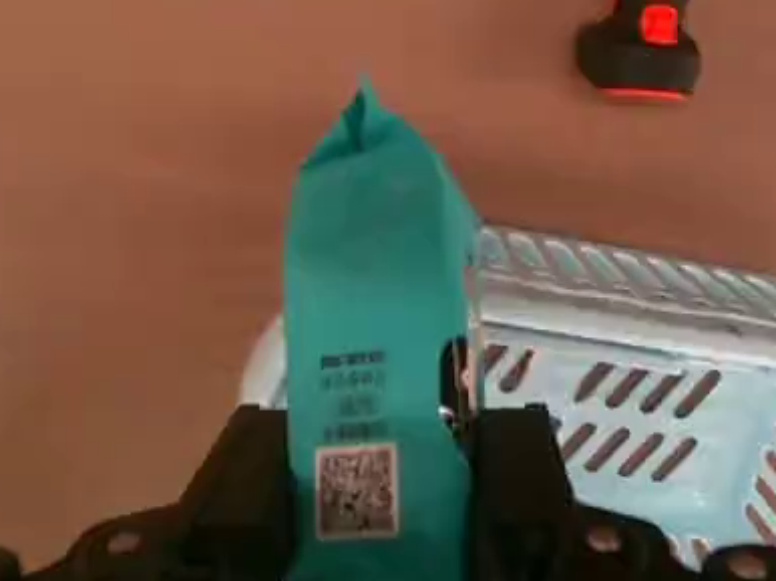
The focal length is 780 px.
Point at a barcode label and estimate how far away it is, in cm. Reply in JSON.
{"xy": [358, 497], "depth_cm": 11.3}
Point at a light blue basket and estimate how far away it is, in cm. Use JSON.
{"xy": [728, 415], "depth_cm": 47.2}
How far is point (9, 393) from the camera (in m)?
0.442
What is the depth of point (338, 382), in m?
0.117
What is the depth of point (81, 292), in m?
0.426
